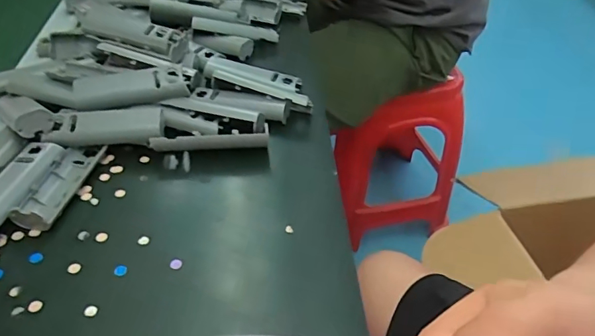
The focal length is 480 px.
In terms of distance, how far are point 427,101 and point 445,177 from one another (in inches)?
10.17

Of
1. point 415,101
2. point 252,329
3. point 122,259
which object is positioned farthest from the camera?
point 415,101

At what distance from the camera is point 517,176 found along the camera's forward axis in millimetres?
1002

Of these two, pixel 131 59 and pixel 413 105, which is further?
pixel 413 105

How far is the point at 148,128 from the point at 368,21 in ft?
2.117

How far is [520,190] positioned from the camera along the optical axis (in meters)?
1.005

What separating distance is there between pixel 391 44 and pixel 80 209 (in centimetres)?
72.8

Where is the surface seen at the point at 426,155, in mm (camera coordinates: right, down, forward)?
(451, -43, 1667)

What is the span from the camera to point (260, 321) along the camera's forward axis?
12.71 inches

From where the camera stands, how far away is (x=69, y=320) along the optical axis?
31.4 centimetres

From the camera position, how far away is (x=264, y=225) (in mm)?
384

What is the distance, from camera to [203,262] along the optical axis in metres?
0.354

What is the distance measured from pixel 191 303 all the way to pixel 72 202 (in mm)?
144

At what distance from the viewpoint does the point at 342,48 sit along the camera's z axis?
3.179 ft

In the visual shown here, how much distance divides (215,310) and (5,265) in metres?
0.158

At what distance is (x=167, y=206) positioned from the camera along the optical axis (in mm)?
391

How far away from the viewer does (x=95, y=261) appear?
35.0 cm

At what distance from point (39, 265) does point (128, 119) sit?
0.146m

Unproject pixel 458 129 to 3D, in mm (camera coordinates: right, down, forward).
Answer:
(415, -98, 1225)

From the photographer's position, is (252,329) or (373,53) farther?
(373,53)

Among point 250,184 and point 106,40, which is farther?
point 106,40

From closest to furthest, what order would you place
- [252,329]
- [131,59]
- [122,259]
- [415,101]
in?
[252,329] < [122,259] < [131,59] < [415,101]

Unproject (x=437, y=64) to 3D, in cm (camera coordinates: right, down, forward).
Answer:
(29.8, -21.9, 101.5)
